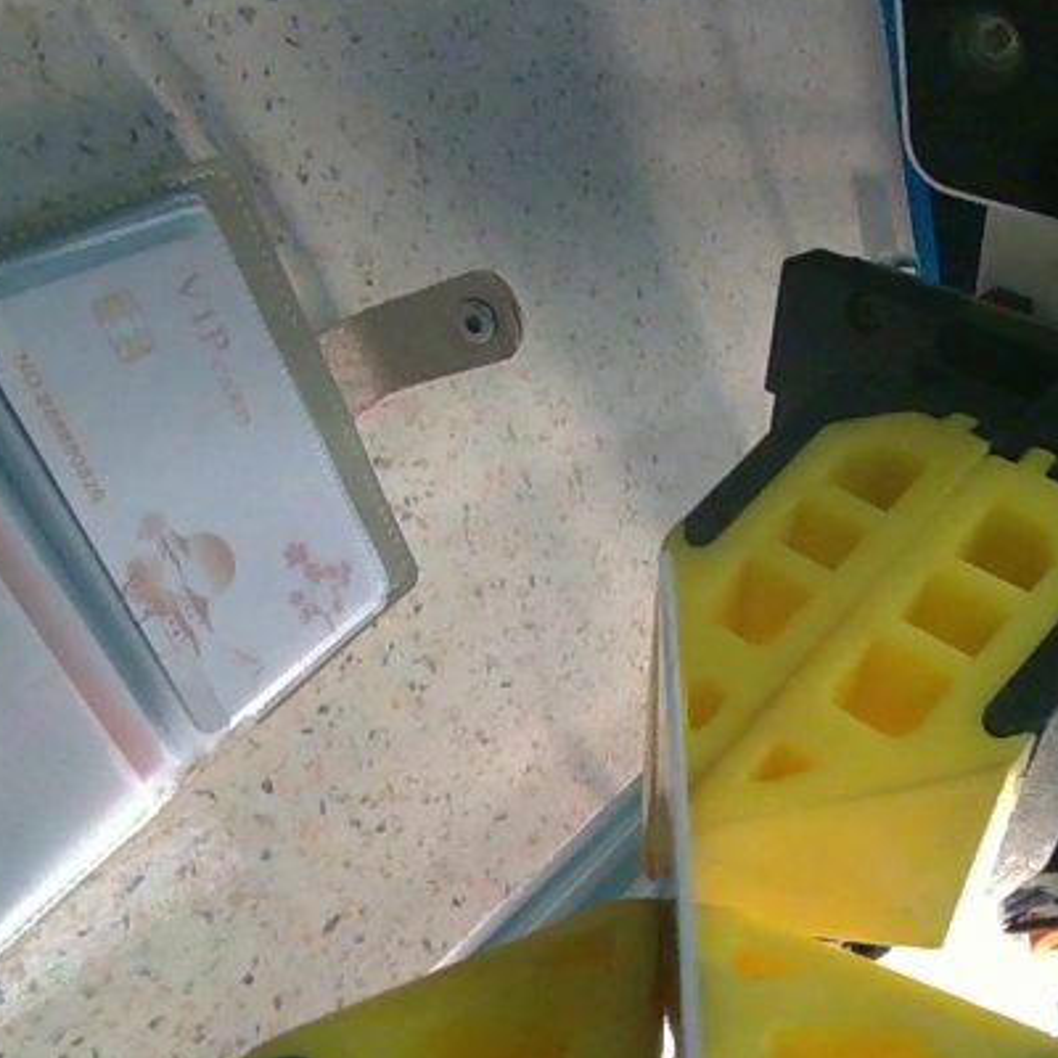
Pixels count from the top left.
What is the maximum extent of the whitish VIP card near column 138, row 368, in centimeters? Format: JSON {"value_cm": 8.8}
